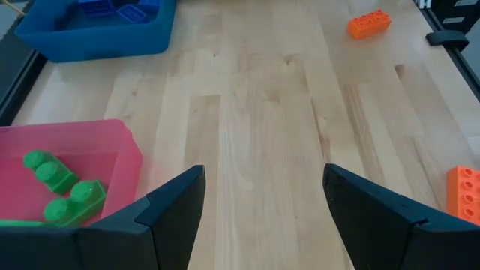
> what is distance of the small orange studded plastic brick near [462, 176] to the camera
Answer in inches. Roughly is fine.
The depth of the small orange studded plastic brick near [462, 176] is 11 in.
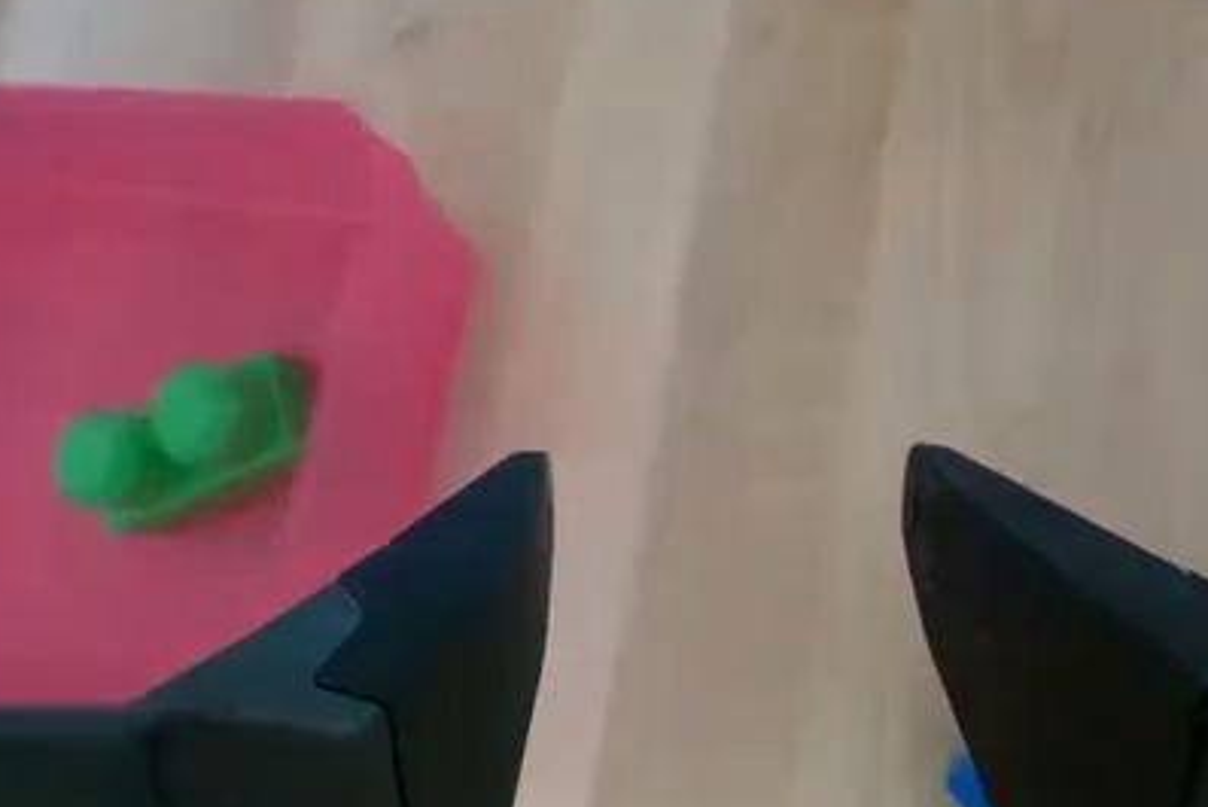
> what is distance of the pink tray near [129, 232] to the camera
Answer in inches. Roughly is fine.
The depth of the pink tray near [129, 232] is 13 in.
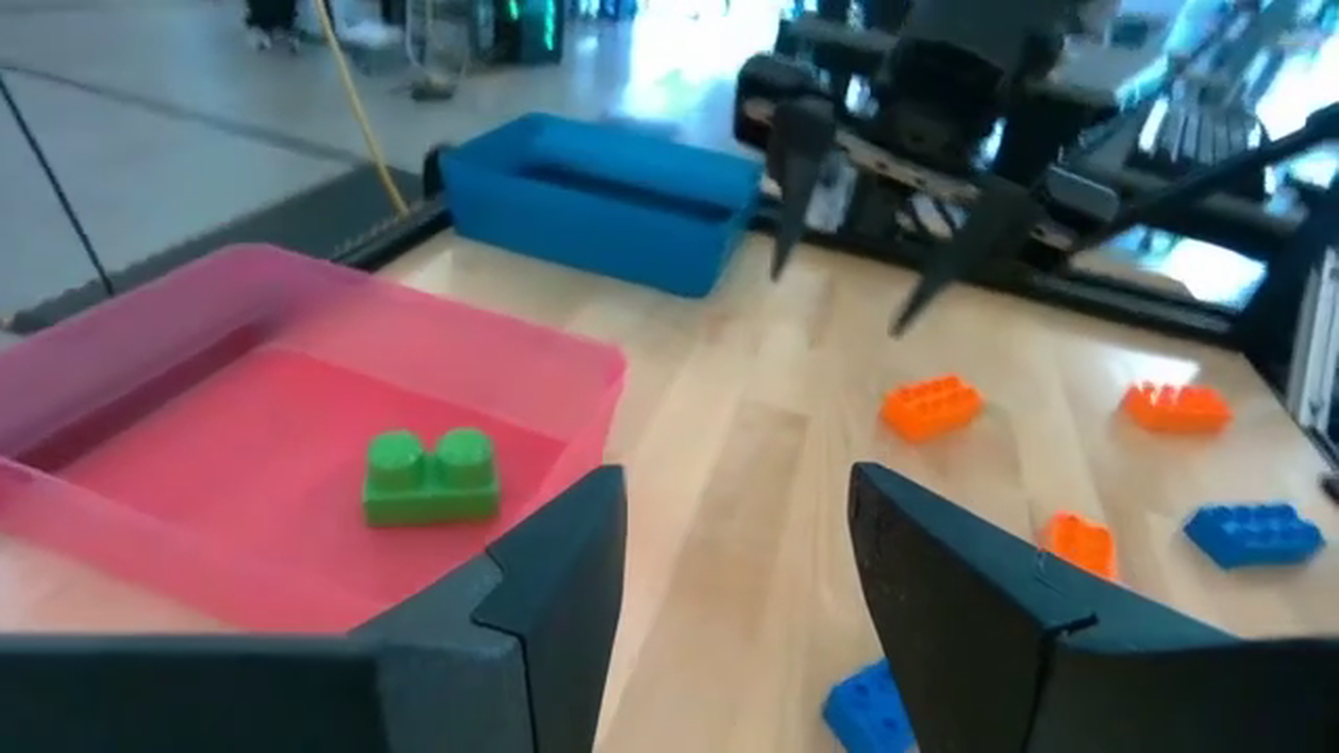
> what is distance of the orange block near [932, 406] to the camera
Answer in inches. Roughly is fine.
The depth of the orange block near [932, 406] is 18 in.
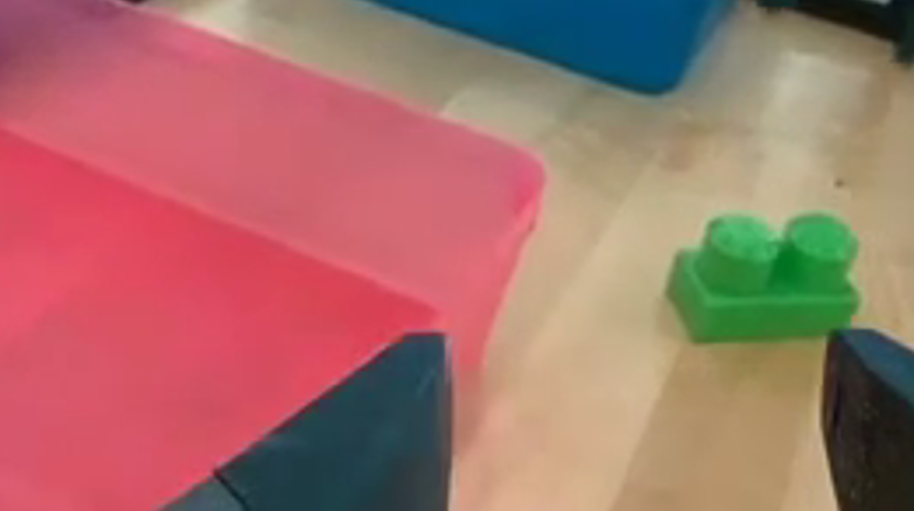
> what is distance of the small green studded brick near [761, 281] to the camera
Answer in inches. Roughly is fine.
The depth of the small green studded brick near [761, 281] is 16 in.
